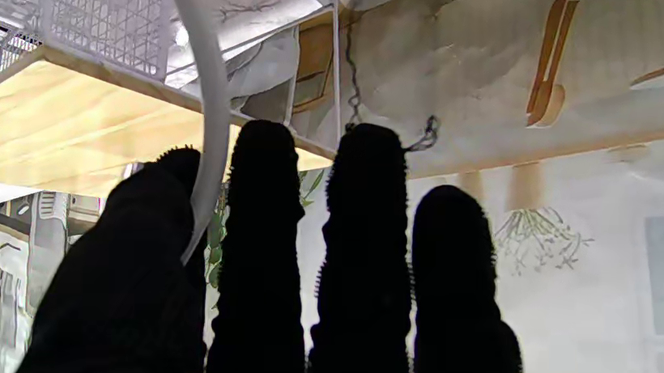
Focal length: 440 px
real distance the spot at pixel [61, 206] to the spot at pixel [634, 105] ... 1.657m
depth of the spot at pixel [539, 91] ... 0.513m
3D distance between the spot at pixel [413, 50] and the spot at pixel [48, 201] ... 1.576m
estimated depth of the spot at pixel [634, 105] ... 0.451m
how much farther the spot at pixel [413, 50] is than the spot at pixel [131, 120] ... 0.399m
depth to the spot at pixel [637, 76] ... 0.459m
